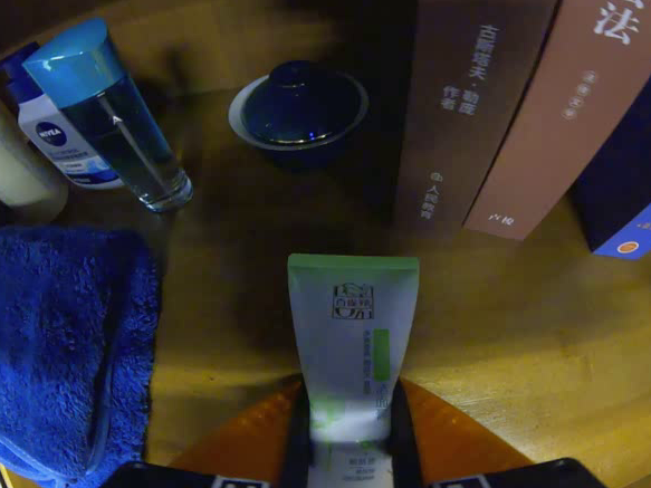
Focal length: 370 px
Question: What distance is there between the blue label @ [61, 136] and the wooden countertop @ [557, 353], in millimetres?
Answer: 321

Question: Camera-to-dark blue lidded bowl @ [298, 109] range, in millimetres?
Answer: 180

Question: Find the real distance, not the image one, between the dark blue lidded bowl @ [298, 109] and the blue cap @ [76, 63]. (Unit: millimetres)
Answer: 116

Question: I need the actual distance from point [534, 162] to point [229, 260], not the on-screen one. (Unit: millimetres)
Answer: 165

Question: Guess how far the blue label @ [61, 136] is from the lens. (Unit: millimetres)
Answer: 175

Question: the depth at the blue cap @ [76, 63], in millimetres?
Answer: 104

